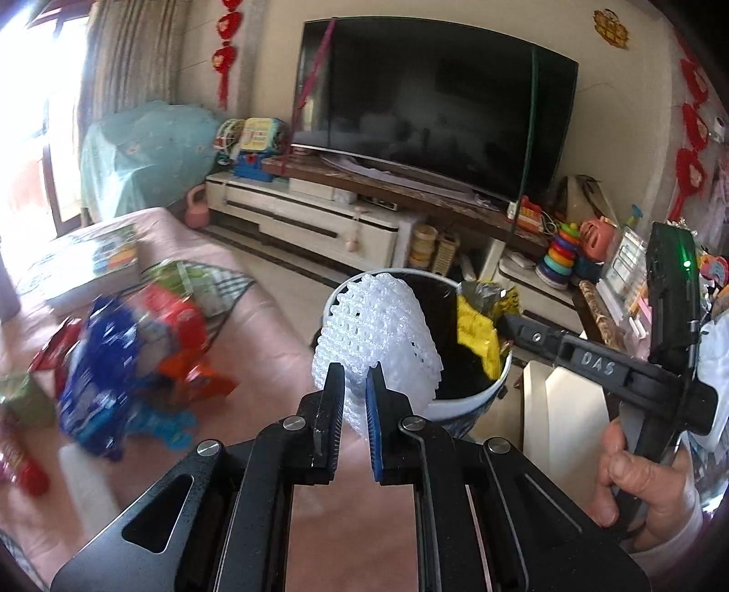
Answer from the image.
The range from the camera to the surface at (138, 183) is 103.5 cm.
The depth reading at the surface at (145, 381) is 15.7 cm.
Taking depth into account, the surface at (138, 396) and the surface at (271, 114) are 173.1 cm apart.
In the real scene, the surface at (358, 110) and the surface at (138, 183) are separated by 114.3 cm, point to point.
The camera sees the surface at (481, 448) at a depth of 6.6 cm.
